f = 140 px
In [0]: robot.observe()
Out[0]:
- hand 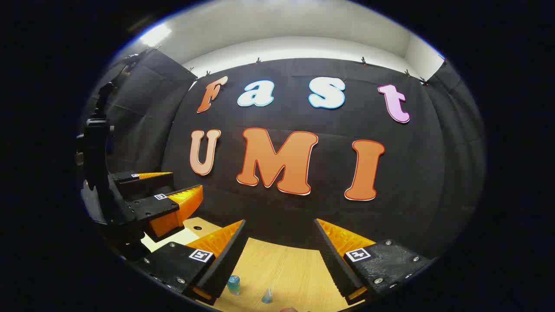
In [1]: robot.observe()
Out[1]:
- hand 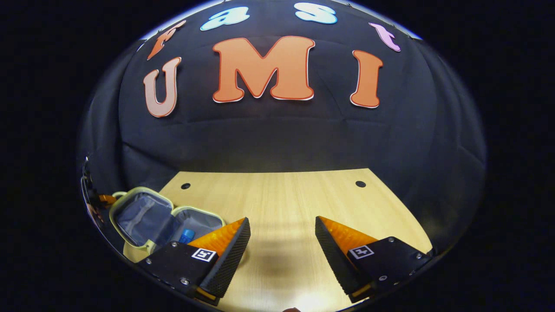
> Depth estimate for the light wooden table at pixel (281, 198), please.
Roughly 0.518 m.
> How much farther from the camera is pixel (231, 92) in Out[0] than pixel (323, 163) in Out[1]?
0.118 m.
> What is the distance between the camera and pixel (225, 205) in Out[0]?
Roughly 0.680 m.
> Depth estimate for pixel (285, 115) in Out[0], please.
Roughly 0.623 m.
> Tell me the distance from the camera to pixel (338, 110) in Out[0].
Roughly 0.553 m.
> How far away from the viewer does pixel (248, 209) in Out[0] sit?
Roughly 0.644 m.
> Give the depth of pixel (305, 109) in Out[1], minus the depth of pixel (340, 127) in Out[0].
-0.081 m.
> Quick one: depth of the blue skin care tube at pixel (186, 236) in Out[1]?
Roughly 0.304 m.
